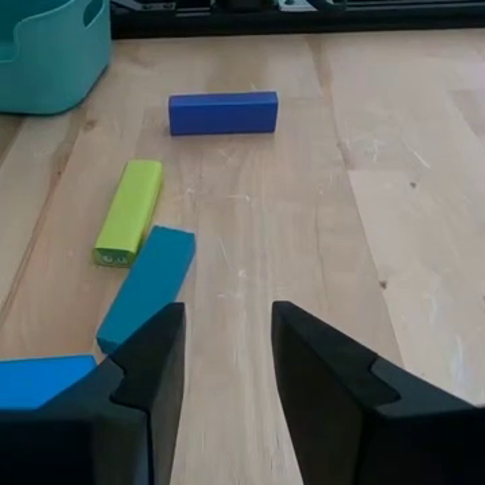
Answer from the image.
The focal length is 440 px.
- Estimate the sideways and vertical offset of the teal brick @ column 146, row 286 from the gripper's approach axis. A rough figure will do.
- 30 millimeters left and 37 millimeters down
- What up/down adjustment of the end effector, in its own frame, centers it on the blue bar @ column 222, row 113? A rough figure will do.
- 34 millimeters up
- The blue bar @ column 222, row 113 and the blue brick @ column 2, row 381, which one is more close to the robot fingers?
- the blue brick
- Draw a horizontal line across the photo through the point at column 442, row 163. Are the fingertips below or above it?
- below
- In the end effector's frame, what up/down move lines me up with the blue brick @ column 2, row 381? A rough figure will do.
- 60 millimeters down
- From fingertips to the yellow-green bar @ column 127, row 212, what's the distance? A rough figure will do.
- about 150 millimeters
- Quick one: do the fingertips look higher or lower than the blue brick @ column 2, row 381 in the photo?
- higher
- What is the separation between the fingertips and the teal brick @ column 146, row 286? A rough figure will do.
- about 107 millimeters
